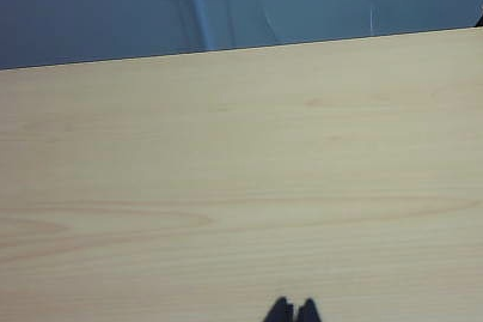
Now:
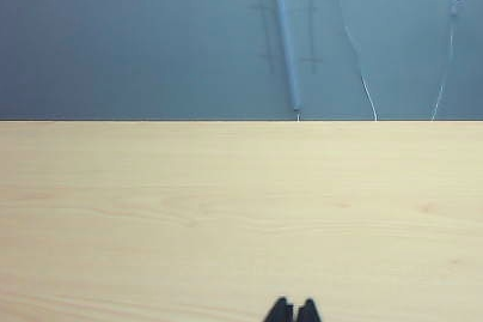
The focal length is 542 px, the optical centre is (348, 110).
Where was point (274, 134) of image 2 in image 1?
[160, 64]
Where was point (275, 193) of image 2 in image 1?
[153, 107]
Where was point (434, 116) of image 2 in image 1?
hidden
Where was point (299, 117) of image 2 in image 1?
hidden
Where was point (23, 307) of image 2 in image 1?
out of view
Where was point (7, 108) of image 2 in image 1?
out of view
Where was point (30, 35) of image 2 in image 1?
out of view
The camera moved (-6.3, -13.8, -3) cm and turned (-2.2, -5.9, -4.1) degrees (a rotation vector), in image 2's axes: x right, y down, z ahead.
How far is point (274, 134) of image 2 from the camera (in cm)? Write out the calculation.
Match in image 1: (160, 64)
Lens distortion: small
With the camera's turn undone = (160, 64) rotated by (2.2, 5.9, 4.1) degrees = (224, 34)
Parallax in y = 34 - 134 = -100 px
Pixels from centre = 34 - 110 = -76 px
Depth = (focal length * move down - pixels from centre * move ahead) / parallax = (542 * (-13.8) - (-76) * (-3)) / (-100) = (-7479.6 - 228) / (-100) = -7707.6 / (-100) = 77.1 cm
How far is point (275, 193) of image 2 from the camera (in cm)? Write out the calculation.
Match in image 1: (153, 107)
Lens distortion: small
With the camera's turn undone = (153, 107) rotated by (2.2, 5.9, 4.1) degrees = (215, 75)
Parallax in y = 75 - 193 = -118 px
Pixels from centre = 75 - 110 = -35 px
Depth = (focal length * move down - pixels from centre * move ahead) / parallax = (542 * (-13.8) - (-35) * (-3)) / (-118) = (-7479.6 - 105) / (-118) = -7584.6 / (-118) = 64.3 cm
